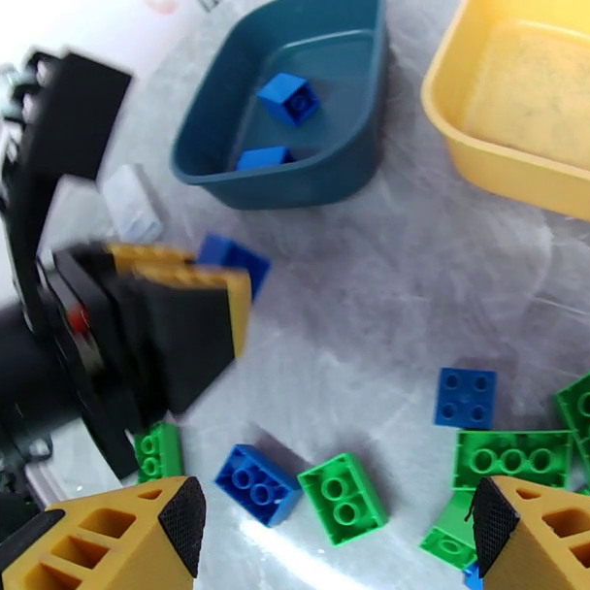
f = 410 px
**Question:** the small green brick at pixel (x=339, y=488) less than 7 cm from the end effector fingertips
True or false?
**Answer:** False.

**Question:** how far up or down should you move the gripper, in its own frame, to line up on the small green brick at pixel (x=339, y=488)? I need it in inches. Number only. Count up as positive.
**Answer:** -4.3

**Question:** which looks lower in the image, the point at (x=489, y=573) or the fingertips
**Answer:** The point at (x=489, y=573).

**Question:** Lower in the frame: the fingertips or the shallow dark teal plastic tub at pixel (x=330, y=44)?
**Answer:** The fingertips.

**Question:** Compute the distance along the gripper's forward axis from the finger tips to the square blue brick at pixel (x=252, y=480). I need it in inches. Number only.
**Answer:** 3.7

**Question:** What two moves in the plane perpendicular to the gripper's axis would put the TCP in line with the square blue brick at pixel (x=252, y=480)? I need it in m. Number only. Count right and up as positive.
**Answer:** -0.051, -0.117

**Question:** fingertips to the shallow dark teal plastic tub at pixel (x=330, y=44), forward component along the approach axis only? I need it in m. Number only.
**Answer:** 0.388

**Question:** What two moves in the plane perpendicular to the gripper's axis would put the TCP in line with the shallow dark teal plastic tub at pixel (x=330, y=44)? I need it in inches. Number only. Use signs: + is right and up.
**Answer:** -0.2, 5.9

